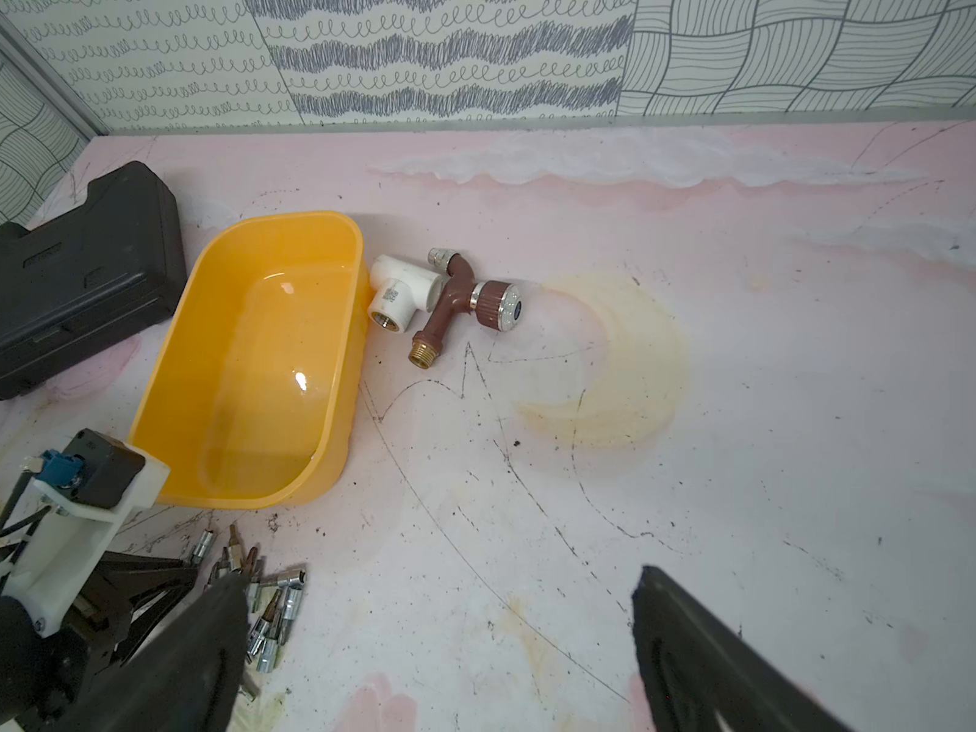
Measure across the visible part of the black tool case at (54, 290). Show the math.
True size ≈ 16.1 cm
Edge pixels: (24, 228), (87, 357)
Size in pixels = sqrt((87 - 24)^2 + (357 - 228)^2) = 144 px
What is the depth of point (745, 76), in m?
0.410
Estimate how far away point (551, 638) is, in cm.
26.1
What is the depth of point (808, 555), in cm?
25.5
